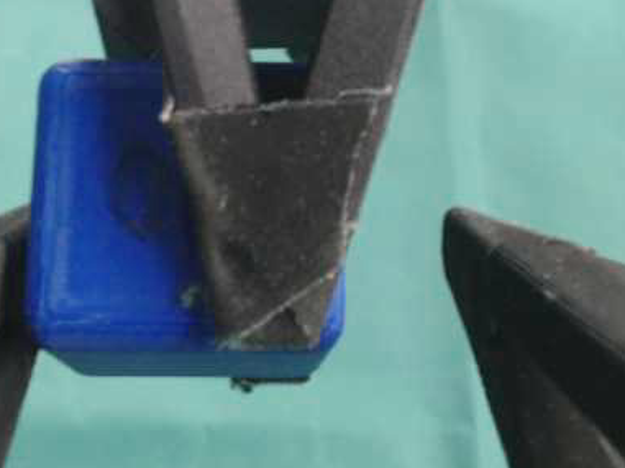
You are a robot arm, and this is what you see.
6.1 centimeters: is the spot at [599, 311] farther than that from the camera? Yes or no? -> Yes.
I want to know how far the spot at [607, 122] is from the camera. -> 52.7 centimeters.
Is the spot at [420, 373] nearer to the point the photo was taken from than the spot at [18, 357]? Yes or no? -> No.
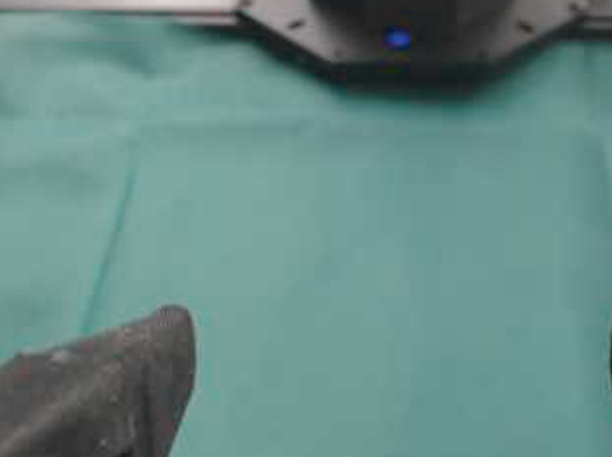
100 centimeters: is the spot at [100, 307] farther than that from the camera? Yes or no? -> No.
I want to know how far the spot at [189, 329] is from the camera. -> 17.4 centimeters.
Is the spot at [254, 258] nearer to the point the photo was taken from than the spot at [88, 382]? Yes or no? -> No.
